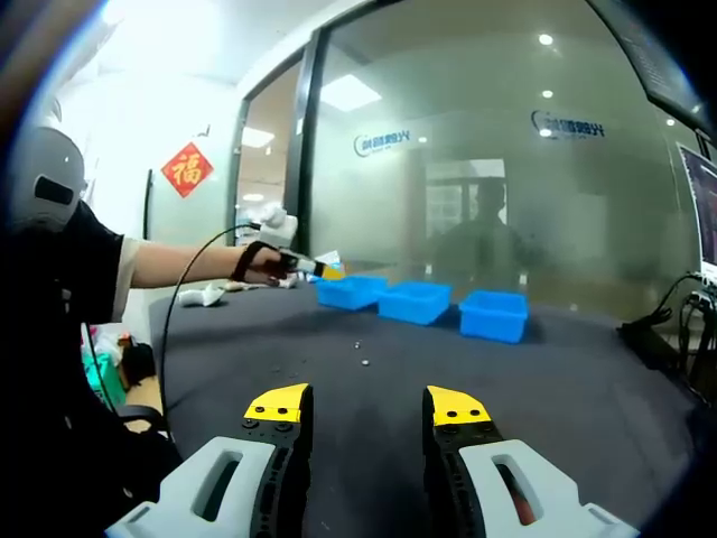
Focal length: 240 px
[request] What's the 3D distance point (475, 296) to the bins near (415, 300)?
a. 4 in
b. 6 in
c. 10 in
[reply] b
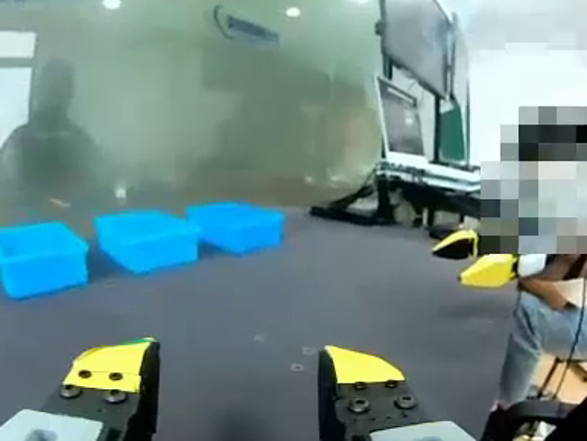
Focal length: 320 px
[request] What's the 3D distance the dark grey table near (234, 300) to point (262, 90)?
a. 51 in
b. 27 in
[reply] b
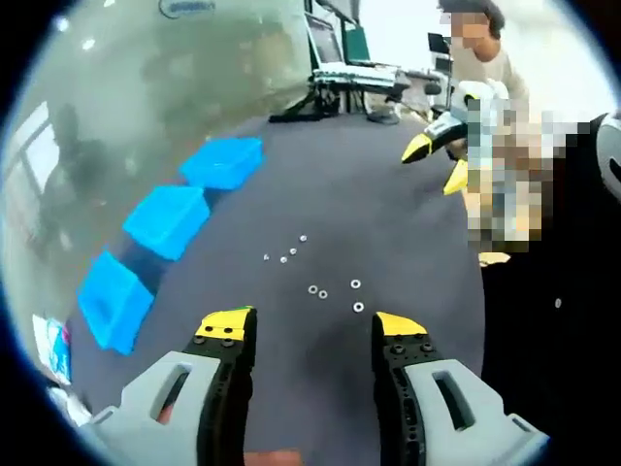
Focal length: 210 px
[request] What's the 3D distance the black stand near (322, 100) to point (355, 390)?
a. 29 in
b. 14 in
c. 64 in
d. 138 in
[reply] a
